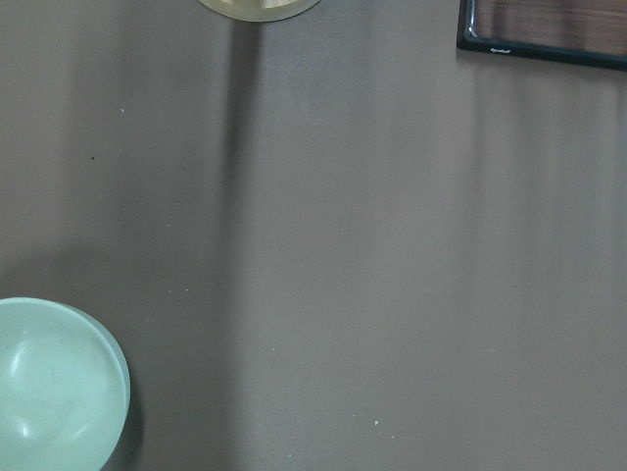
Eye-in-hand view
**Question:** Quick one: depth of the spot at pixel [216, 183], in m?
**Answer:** 0.361 meters

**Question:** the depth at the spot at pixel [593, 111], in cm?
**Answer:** 38.0 centimeters

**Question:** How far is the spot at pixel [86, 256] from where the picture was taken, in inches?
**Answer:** 14.0 inches

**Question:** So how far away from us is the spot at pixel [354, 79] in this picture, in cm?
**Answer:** 36.9 centimeters

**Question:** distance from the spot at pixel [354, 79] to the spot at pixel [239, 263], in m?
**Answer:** 0.175 meters

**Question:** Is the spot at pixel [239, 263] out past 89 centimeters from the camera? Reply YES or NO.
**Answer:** NO

